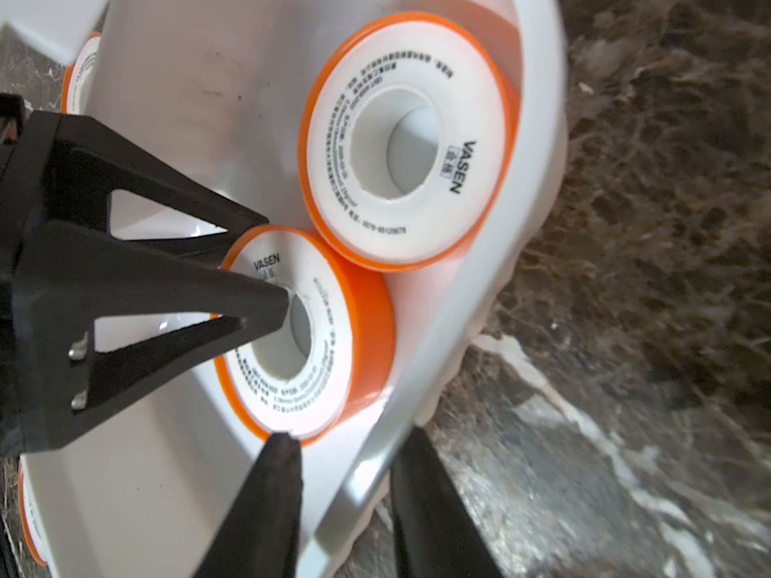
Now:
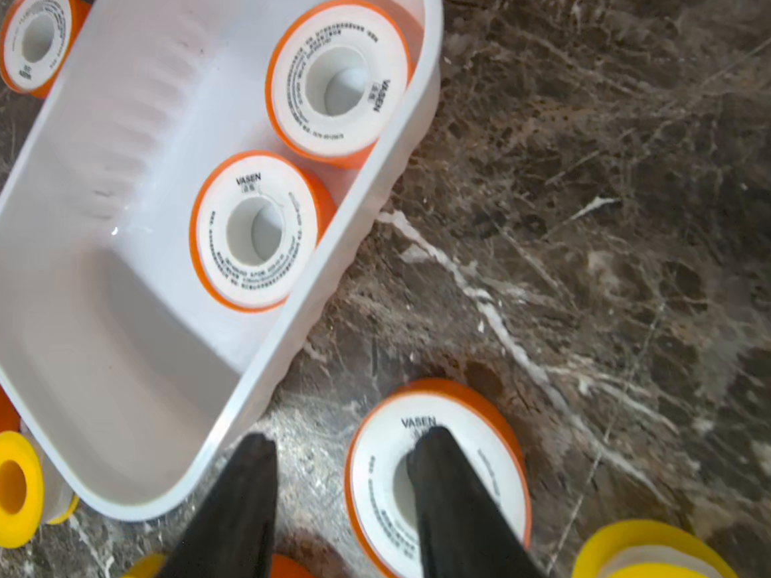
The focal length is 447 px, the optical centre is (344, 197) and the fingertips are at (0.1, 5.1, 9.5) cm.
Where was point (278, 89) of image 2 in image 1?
[315, 156]
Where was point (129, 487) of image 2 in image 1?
out of view
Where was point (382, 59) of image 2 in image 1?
[461, 105]
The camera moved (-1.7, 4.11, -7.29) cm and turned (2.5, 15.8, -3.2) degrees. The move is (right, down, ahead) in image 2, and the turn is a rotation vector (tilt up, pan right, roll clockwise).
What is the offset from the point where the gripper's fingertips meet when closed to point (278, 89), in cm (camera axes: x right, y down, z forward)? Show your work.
In image 1: (315, 156)
Lens distortion: small
With the camera's turn undone = (315, 156) rotated by (-2.5, -15.8, 3.2) degrees = (188, 169)
Shift in x = 188 - 278 = -90 px
Pixels from centre = 188 - 344 = -156 px
Depth = (focal length × move right - pixels from centre × move ahead) / shift = (447 × (-1.7) - (-156) × (-7.29)) / (-90) = (-759.9 - 1137.24) / (-90) = -1897.14 / (-90) = 21.1 cm
Right of the camera ≈ -3.1 cm
Down from the camera ≈ -4.7 cm
Offset = (right, down, depth) - fingertips = (-3.1, -4.7, 21.1) - (0.1, 5.1, 9.5) = (-3.2, -9.8, 11.6) cm
Is that point where the fingertips would close? no
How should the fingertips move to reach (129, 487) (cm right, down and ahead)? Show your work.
In image 1: out of view, so can't triangulate
Depth by eye ≈ 18.6 cm
Right of the camera ≈ -9.0 cm
Down from the camera ≈ 11.3 cm
Offset = (right, down, depth) - fingertips = (-9.0, 11.3, 18.6) - (0.1, 5.1, 9.5) = (-9.1, 6.2, 9.1) cm
Is that point where the fingertips would close? no
